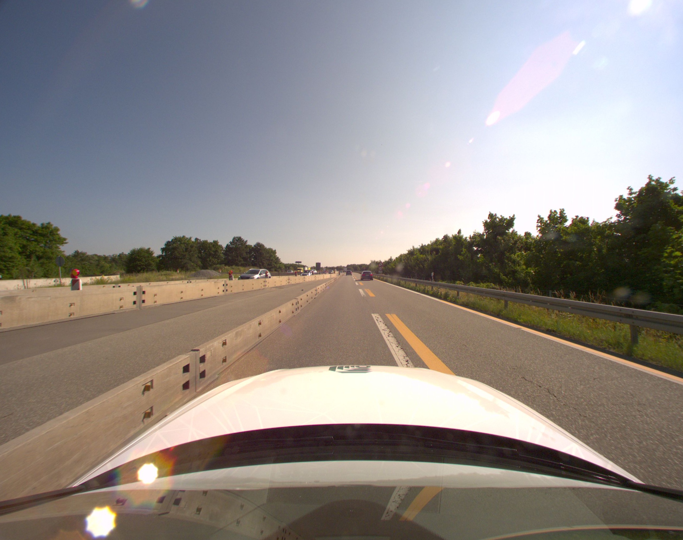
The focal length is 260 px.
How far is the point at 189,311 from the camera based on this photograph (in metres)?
9.40

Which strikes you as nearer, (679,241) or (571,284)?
(679,241)

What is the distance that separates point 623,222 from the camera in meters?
11.4

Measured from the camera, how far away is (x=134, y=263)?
254ft

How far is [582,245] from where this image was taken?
11149 mm

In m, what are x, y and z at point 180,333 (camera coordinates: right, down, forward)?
(-4.04, 1.55, 6.21)

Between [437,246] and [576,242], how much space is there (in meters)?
24.5

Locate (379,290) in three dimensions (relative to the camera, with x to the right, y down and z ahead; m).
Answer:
(2.49, 1.60, 19.14)

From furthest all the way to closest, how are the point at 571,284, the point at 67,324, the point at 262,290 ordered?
the point at 262,290, the point at 571,284, the point at 67,324

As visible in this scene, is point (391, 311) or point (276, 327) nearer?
point (276, 327)

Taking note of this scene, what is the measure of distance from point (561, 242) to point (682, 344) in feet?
31.4

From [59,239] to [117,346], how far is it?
68.2m

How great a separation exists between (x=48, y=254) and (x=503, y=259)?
7075cm

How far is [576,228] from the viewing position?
11.9 m

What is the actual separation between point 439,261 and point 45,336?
1086 inches

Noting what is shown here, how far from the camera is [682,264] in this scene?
774 cm

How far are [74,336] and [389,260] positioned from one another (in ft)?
212

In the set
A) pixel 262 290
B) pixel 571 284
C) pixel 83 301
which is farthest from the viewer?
pixel 262 290

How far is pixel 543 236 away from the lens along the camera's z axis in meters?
13.6

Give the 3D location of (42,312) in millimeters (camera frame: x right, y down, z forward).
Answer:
(-8144, 1151, 6841)

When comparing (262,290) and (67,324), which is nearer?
(67,324)

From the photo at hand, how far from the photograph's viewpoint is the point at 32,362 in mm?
4209

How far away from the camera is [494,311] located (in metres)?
9.02
